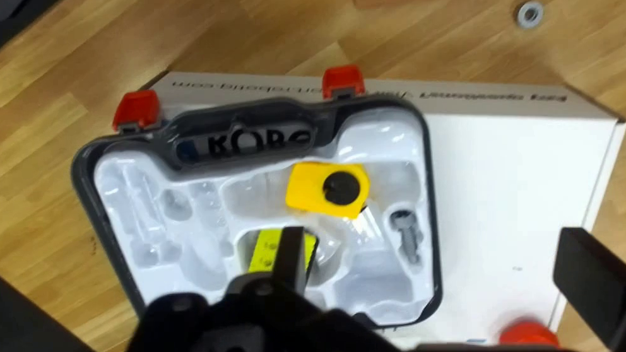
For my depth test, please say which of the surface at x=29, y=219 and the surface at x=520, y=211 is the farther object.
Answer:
The surface at x=29, y=219
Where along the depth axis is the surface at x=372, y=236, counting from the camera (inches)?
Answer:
16.1 inches
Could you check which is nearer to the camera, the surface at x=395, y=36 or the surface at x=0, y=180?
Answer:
The surface at x=395, y=36
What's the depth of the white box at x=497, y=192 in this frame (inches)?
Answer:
16.1 inches
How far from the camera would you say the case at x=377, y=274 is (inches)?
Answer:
16.9 inches
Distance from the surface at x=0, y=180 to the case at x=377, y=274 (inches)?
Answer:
17.3 inches
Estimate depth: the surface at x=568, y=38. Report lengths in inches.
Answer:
17.5 inches
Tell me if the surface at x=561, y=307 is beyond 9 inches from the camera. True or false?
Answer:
True
